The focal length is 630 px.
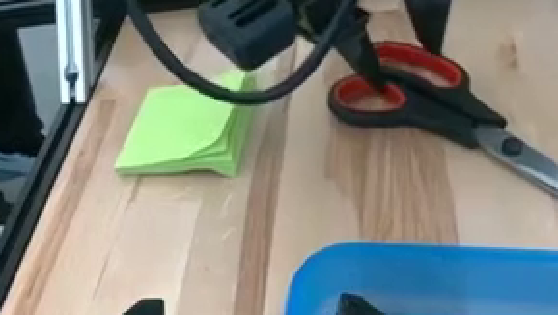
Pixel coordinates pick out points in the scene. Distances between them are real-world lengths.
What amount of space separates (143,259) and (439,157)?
0.553 feet

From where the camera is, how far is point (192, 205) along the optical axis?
35.1 centimetres

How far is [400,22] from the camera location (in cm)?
45.0

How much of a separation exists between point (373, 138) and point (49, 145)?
0.21 meters

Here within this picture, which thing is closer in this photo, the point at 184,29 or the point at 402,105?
the point at 402,105

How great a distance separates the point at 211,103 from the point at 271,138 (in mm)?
42

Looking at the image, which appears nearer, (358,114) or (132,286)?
(132,286)

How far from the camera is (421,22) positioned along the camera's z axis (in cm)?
36.7

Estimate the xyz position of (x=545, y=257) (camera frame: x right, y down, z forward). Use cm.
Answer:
(10.2, 4.0, 25.5)

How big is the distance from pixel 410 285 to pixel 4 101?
45.96 inches

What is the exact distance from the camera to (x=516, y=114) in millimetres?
369

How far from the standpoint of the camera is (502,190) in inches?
13.01

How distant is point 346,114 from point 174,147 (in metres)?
0.10

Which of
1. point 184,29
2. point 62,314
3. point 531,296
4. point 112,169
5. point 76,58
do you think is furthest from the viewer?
point 184,29

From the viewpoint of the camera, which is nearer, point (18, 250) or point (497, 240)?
point (497, 240)

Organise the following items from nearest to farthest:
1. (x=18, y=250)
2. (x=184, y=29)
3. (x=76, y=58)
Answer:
1. (x=18, y=250)
2. (x=76, y=58)
3. (x=184, y=29)

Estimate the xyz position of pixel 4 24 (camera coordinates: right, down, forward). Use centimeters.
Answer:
(-23.7, -11.6, 52.4)

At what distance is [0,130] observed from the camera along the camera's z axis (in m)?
1.29

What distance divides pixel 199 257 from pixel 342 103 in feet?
0.42

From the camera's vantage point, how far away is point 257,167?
1.198 ft

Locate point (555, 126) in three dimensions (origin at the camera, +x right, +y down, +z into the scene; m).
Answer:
(0.145, -0.015, 0.358)

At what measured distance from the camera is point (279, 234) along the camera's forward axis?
0.33 metres

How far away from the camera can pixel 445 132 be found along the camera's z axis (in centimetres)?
35.6
